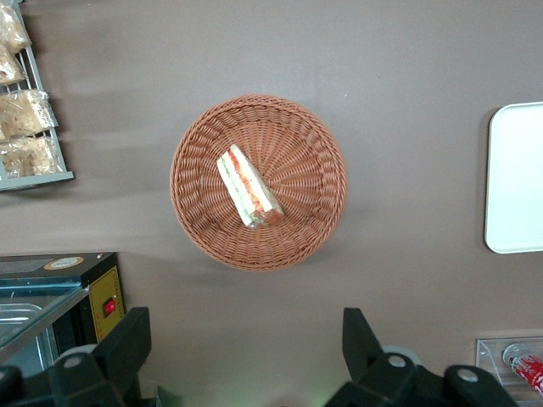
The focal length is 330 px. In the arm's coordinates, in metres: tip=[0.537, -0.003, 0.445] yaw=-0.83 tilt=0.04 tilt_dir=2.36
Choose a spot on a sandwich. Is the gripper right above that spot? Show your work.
Sandwich: pixel (248, 188)
Going straight down, the gripper lands at: (273, 205)
Gap right in the picture ≈ -0.039 m
Gap up in the picture ≈ 0.024 m
Picture right, in the arm's axes = (cos(yaw), sin(yaw)) = (cos(-0.83), sin(-0.83)) = (0.675, -0.738)
Picture up, in the arm's axes = (-sin(yaw), cos(yaw)) = (0.738, 0.675)
Move = gap right × picture right + gap up × picture up = -0.039 × (0.675, -0.738) + 0.024 × (0.738, 0.675) = (-0.009, 0.045) m
Goal = tip + move = (0.537, -0.003) + (-0.009, 0.045) = (0.528, 0.042) m
Length of the move = √((-0.009)² + 0.045²) = 0.046 m
Lined up (within 0.02 m)? 0.046 ≥ 0.02, so no
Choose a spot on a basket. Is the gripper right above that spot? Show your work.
Basket: pixel (314, 153)
Going straight down, the gripper lands at: (273, 205)
Gap right in the picture ≈ 0.068 m
Gap up in the picture ≈ 0.076 m
Picture right, in the arm's axes = (cos(yaw), sin(yaw)) = (cos(-0.83), sin(-0.83)) = (0.675, -0.738)
Picture up, in the arm's axes = (-sin(yaw), cos(yaw)) = (0.738, 0.675)
Move = gap right × picture right + gap up × picture up = 0.068 × (0.675, -0.738) + 0.076 × (0.738, 0.675) = (0.102, 0.001) m
Goal = tip + move = (0.537, -0.003) + (0.102, 0.001) = (0.639, -0.002) m
Length of the move = √(0.102² + 0.001²) = 0.102 m
Lined up (within 0.02 m)? 0.102 ≥ 0.02, so no
